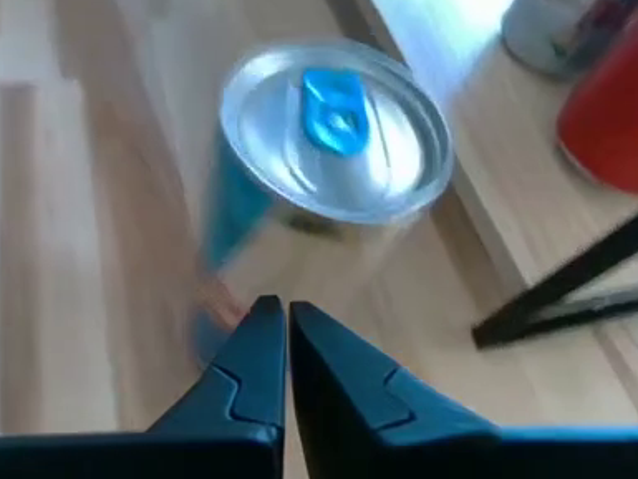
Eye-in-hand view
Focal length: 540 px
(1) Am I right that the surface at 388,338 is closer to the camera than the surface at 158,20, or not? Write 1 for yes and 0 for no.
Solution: 1
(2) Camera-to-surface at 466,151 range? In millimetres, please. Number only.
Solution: 256
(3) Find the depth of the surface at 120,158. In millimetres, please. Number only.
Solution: 260
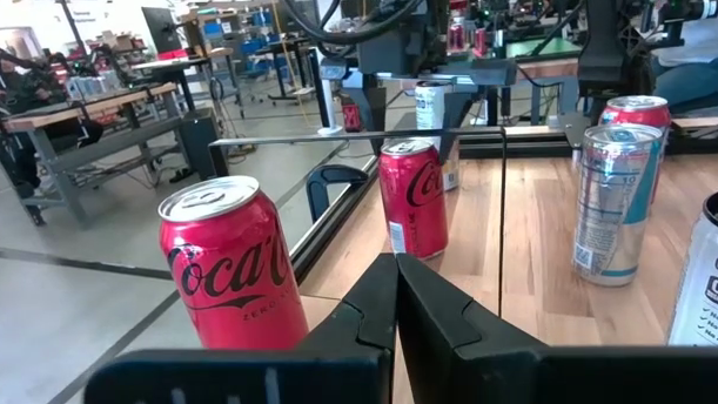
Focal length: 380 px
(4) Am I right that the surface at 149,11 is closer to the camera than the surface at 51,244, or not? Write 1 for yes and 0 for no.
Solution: 0
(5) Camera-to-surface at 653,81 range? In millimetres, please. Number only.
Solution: 531
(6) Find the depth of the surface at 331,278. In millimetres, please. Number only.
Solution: 410
